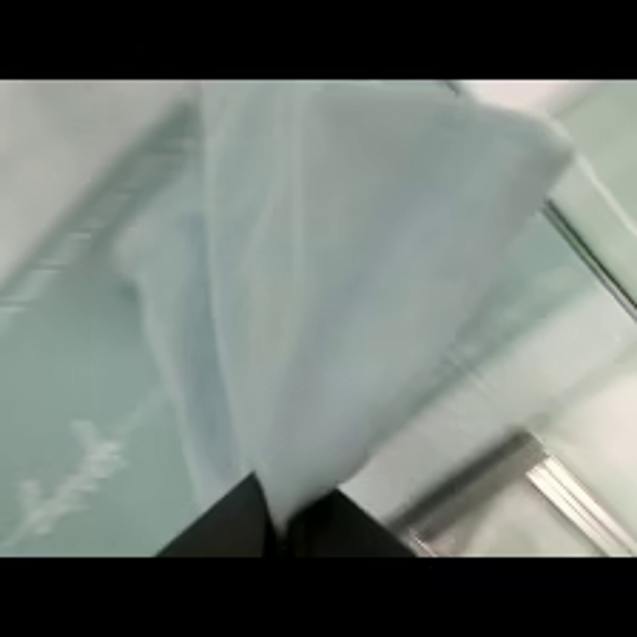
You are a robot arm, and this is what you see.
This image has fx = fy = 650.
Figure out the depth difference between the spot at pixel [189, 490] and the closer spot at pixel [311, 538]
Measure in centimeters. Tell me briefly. Approximately 33.9 centimetres.
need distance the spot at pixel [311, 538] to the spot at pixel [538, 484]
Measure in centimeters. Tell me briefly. It's about 37.0 centimetres.
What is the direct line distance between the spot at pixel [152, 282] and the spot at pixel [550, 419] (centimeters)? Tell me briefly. approx 29.0 centimetres
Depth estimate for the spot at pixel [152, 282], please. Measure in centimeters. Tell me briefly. Somewhere near 44.3 centimetres.
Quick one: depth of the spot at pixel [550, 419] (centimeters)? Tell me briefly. Its depth is about 45.2 centimetres.
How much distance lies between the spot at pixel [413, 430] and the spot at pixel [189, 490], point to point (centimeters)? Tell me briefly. Roughly 17.1 centimetres.
